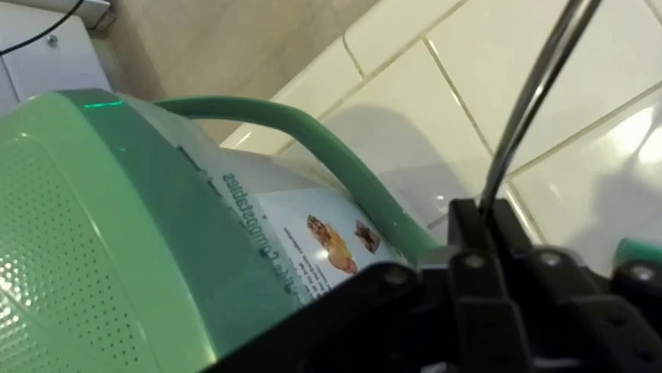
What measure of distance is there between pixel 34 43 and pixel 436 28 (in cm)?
179.8

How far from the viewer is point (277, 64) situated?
167.2 cm

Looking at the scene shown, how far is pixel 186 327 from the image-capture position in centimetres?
16.3

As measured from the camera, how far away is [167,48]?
1.946m

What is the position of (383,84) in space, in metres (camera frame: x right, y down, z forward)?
(0.035, -0.068, 0.370)

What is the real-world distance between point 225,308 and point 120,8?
214.4cm

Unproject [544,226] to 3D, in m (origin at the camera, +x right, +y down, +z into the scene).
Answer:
(0.124, 0.023, 0.318)

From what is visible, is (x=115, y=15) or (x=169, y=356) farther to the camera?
(x=115, y=15)

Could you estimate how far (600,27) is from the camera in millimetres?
288

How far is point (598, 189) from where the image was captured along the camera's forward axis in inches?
11.73

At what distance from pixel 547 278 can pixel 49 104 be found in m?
0.171

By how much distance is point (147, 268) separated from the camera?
0.564 ft

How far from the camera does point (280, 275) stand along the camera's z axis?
194 millimetres

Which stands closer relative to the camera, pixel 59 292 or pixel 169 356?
pixel 169 356

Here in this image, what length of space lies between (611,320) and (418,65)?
0.278 metres

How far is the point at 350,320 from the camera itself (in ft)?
0.347

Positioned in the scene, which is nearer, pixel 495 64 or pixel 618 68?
pixel 618 68
